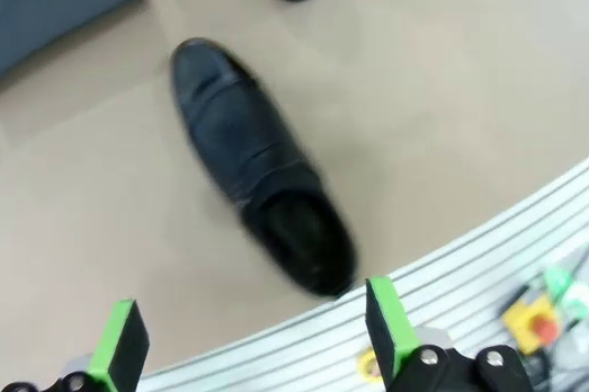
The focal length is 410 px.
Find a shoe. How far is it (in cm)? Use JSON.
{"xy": [241, 139], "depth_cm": 34.7}
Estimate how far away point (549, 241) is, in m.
0.533
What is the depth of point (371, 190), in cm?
40.5
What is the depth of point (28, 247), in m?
0.432
